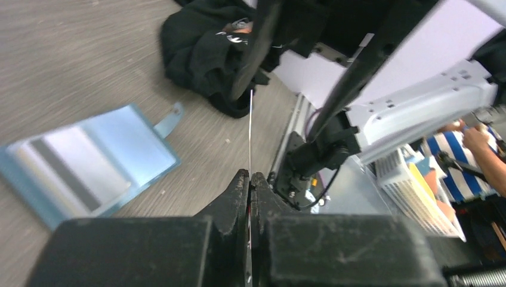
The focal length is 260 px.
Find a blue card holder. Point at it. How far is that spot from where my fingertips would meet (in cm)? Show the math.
Where the fingertips would meet: at (248, 176), depth ≈ 14.9 cm
Blue card holder: at (78, 170), depth ≈ 24.9 cm
Ahead = object depth - fingertip depth = 24.9 - 14.9 = 10.0 cm
Right of the fingertips ≈ -16.7 cm
Down from the fingertips ≈ 0.6 cm
Total distance = sqrt(ahead^2 + right^2 + down^2) = sqrt(10.0^2 + (-16.7)^2 + 0.6^2) = 19.5 cm
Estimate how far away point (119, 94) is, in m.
0.341
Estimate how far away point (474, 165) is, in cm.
123.8
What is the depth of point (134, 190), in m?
0.278
